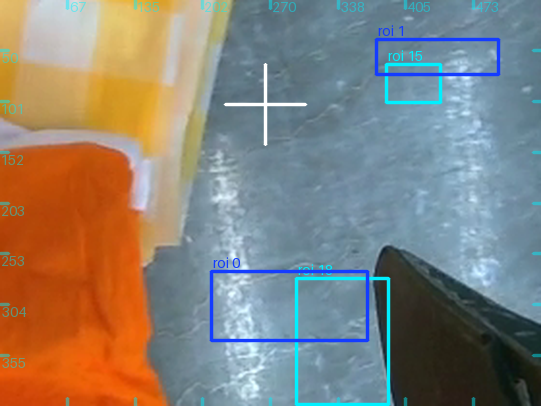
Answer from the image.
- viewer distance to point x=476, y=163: 32.8 cm
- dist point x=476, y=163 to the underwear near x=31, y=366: 19.9 cm
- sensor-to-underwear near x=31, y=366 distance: 22.5 cm
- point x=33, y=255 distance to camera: 22.3 cm
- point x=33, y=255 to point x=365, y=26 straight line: 16.0 cm
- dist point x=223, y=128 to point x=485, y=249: 12.7 cm
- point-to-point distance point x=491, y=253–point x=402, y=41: 9.8 cm
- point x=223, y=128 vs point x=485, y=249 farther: point x=485, y=249
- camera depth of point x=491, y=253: 33.5 cm
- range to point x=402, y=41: 31.0 cm
